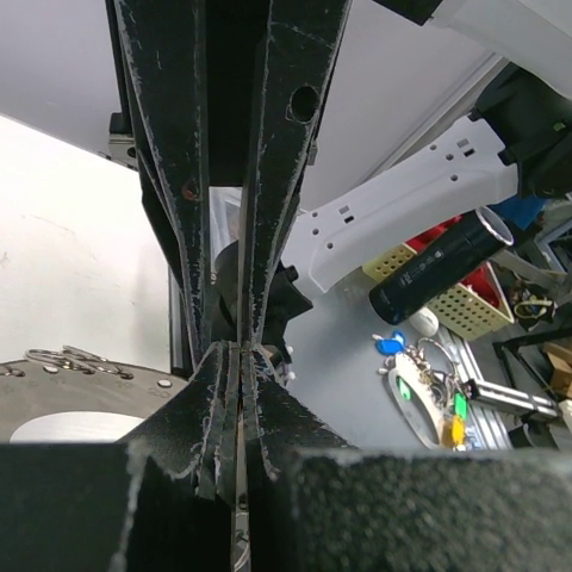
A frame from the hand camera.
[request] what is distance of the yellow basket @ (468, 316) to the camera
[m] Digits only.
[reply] 0.862
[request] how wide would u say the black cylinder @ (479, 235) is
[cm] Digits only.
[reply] 6.6
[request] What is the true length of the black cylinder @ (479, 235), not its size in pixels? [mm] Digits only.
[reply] 211
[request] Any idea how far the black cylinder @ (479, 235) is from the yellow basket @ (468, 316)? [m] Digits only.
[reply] 0.233
